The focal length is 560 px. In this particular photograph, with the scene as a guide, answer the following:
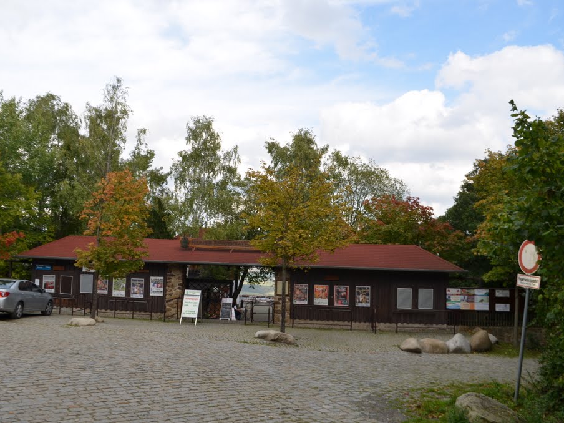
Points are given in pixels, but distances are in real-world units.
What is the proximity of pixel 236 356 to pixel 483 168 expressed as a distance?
1733cm

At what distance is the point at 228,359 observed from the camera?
487 inches

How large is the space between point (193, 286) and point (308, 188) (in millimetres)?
9655

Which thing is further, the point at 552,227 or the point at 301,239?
the point at 301,239

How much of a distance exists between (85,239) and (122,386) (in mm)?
23510

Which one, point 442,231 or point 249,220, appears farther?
point 442,231

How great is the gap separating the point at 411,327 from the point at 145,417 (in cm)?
2064

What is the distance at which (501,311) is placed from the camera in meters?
25.9

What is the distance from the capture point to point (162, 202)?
41461 mm

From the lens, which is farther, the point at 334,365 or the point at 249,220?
the point at 249,220

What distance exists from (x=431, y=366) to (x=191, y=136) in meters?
32.4

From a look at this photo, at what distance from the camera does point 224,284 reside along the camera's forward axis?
97.5ft

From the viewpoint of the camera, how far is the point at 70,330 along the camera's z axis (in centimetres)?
1706

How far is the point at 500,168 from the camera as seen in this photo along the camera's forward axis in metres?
22.4

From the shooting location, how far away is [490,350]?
19343 mm

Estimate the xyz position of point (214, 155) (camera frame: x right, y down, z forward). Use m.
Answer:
(-5.12, -4.26, 42.89)

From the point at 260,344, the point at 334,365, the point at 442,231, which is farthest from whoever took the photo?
the point at 442,231

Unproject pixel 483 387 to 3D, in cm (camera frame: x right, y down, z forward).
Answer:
(389, 339, 1098)

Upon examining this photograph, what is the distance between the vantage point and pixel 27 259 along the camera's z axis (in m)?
30.0

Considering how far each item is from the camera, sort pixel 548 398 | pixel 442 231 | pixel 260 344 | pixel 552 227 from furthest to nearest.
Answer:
pixel 442 231 > pixel 260 344 > pixel 548 398 > pixel 552 227

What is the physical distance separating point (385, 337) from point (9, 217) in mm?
19461

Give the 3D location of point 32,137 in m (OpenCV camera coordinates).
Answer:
(-16.34, -4.83, 36.44)

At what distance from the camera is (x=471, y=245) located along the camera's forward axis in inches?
1617
